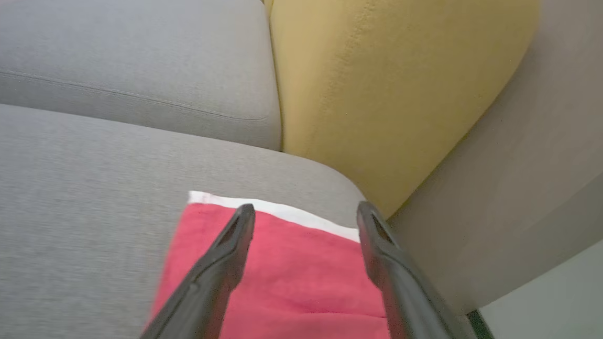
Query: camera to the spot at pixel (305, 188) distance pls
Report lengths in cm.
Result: About 31.6 cm
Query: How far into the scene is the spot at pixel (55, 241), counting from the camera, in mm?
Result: About 168 mm
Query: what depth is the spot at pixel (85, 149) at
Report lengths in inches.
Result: About 9.6 in
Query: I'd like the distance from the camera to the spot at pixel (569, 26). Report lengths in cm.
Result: About 37.4 cm
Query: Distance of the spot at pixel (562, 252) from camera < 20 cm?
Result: No
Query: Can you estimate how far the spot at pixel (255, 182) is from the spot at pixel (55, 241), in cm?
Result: About 17.3 cm
